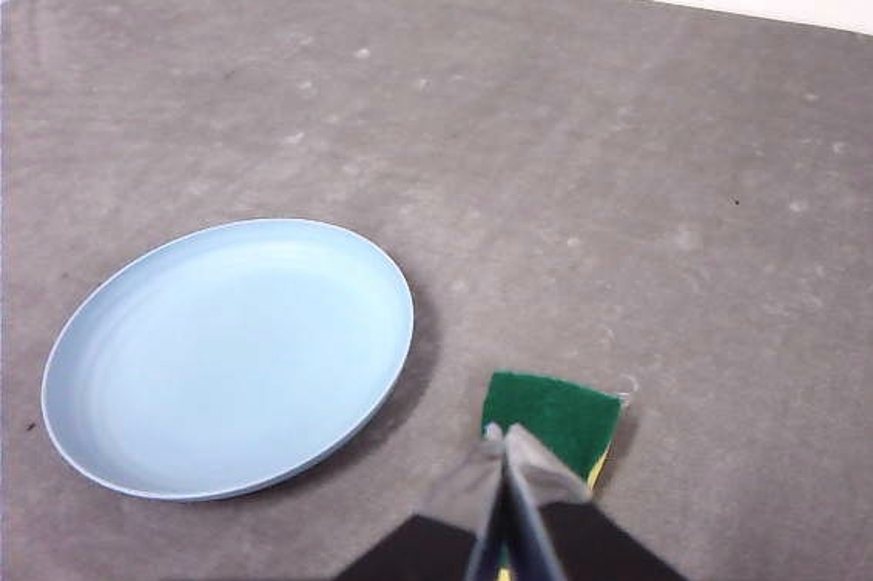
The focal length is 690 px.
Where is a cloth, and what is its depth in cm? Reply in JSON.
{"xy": [554, 424], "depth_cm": 33.3}
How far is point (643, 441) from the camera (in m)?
0.366
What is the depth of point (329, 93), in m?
0.612
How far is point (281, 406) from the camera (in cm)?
37.9
